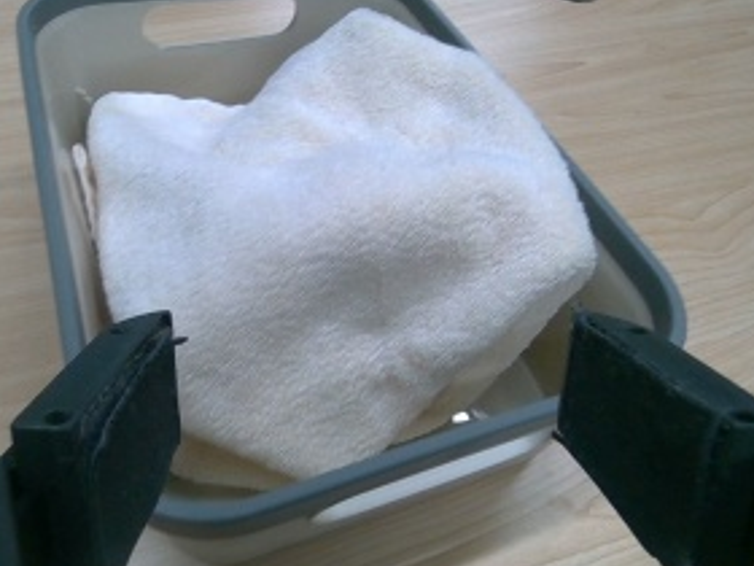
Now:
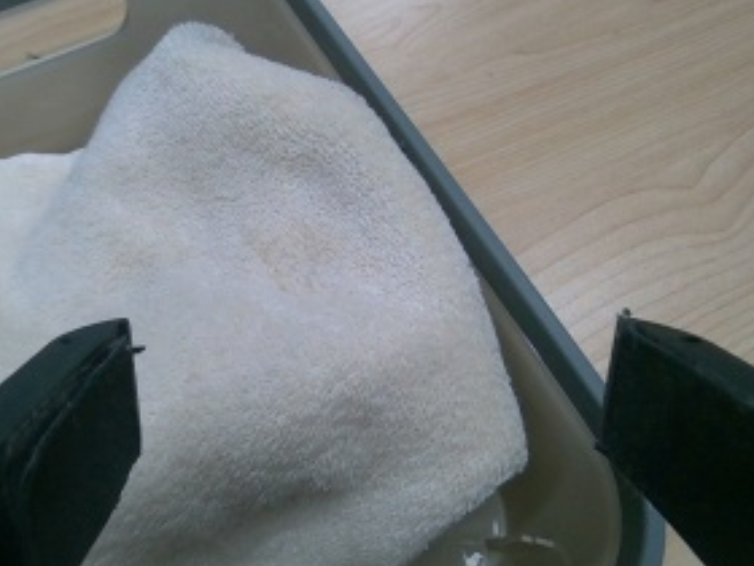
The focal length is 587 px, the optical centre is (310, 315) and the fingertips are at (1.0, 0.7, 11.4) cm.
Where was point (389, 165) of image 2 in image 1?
[506, 94]
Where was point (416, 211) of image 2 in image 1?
[525, 118]
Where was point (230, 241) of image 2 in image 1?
[389, 131]
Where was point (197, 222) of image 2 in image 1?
[364, 122]
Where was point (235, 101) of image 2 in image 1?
[402, 49]
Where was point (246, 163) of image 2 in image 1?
[404, 88]
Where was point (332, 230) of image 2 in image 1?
[463, 129]
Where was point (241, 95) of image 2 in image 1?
[406, 46]
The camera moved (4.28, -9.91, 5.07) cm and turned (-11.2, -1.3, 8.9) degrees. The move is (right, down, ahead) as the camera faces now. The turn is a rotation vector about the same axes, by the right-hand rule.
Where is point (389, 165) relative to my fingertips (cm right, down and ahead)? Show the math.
In image 1: (506, 94)
Lens distortion: small
Corrected for the turn = (506, 94) rotated by (11.2, 1.3, -8.9) degrees = (492, -85)
Parallax in y = -85 - 165 = -250 px
Pixels from centre = -85 - 315 = -400 px
Depth = (focal length * move down - pixels from centre * move ahead) / parallax = (587 * (-9.91) - (-400) * 5.07) / (-250) = (-5817.17 - (-2028)) / (-250) = -3789.17 / (-250) = 15.2 cm
Right of the camera = (x - centre x) * depth / focal length = (389 - 310) * 15.2 / 587 = 2.0 cm
Down from the camera = (y - centre y) * depth / focal length = (165 - 315) * 15.2 / 587 = -3.9 cm
From the fingertips = (right, down, depth) - fingertips = (2.0, -3.9, 15.2) - (1.0, 0.7, 11.4) = (1.0, -4.6, 3.8) cm
Would closing now pinch that exact spot? no
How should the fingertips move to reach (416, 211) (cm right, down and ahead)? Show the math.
In image 1: (525, 118)
Lens distortion: small
Corrected for the turn = (525, 118) rotated by (11.2, 1.3, -8.9) degrees = (516, -59)
Parallax in y = -59 - 211 = -270 px
Pixels from centre = -59 - 315 = -374 px
Depth = (focal length * move down - pixels from centre * move ahead) / parallax = (587 * (-9.91) - (-374) * 5.07) / (-270) = (-5817.17 - (-1896.18)) / (-270) = -3920.99 / (-270) = 14.5 cm
Right of the camera = (x - centre x) * depth / focal length = (416 - 310) * 14.5 / 587 = 2.6 cm
Down from the camera = (y - centre y) * depth / focal length = (211 - 315) * 14.5 / 587 = -2.6 cm
From the fingertips = (right, down, depth) - fingertips = (2.6, -2.6, 14.5) - (1.0, 0.7, 11.4) = (1.6, -3.3, 3.1) cm
Would closing now pinch that exact spot? no
